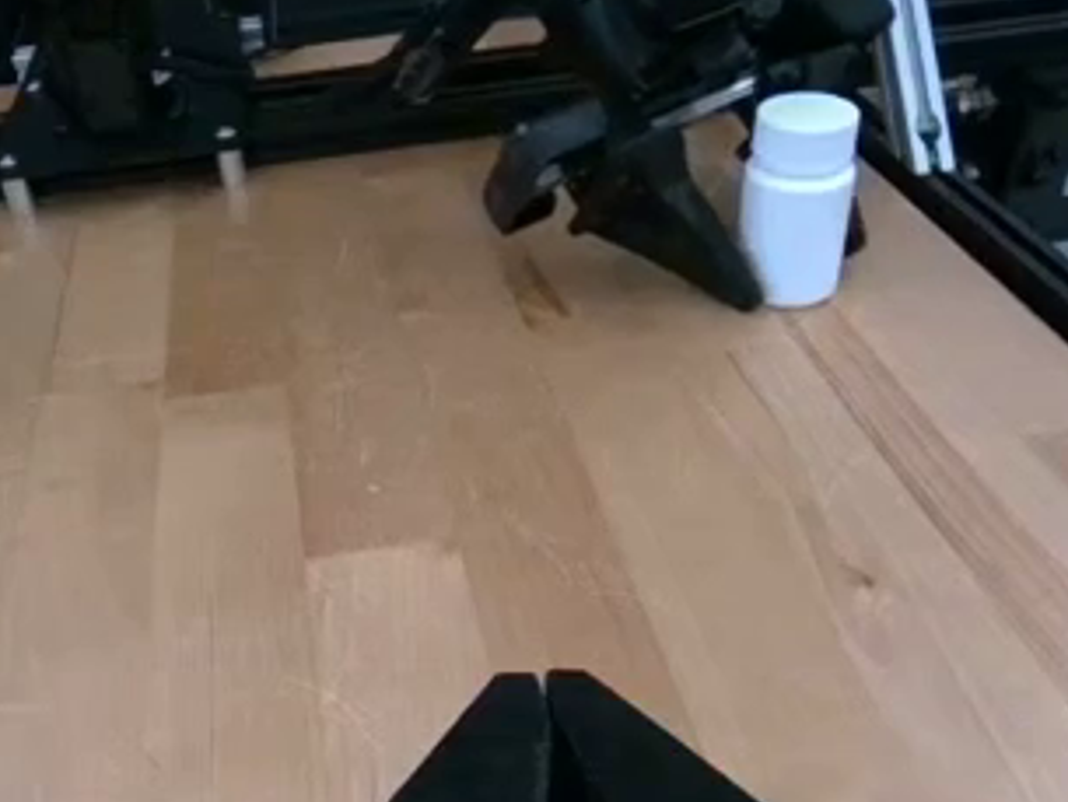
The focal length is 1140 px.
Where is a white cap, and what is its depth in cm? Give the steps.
Location: (803, 120)
Edges: (754, 134), (856, 134)
Span in pixels = 856 - 754 = 102 px
Actual span ≈ 3.5 cm
Distance from the camera = focal length · actual span / span in pixels = 1140 · 3.5 / 102 = 39.1 cm
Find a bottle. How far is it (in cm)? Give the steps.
Location: (796, 201)
Edges: (787, 307), (808, 91)
Span in pixels = √((808 - 787)² + (307 - 91)²) = 217 px
Actual span ≈ 7.9 cm
Distance from the camera = focal length · actual span / span in pixels = 1140 · 7.9 / 217 = 41.5 cm
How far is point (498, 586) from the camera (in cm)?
33.6
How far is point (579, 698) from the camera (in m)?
0.10
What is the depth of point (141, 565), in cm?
35.5
